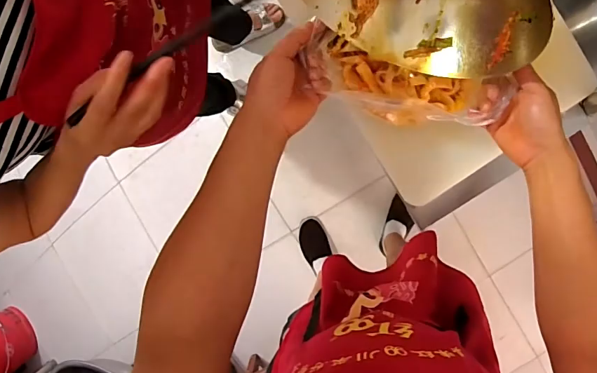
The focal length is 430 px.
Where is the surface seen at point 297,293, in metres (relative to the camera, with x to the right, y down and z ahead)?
(-0.012, 0.358, 1.431)

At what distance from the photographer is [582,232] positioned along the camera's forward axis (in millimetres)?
344

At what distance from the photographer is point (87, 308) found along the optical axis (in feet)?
5.722

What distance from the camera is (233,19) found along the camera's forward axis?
4.256 feet

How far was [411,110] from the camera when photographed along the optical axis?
1.575 ft

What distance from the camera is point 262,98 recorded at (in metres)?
0.425

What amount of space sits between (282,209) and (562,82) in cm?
105.7

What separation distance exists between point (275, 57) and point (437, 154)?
10.86 inches

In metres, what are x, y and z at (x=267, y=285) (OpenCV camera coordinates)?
(-0.118, 0.341, 1.477)

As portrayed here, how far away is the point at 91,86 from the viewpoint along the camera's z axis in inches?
12.32

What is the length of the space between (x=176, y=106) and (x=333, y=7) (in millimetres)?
428

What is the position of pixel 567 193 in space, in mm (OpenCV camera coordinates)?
(265, 8, 368)

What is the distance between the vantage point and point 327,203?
1.405m

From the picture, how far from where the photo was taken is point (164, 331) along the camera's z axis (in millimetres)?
342

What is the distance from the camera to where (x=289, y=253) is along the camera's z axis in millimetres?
1470
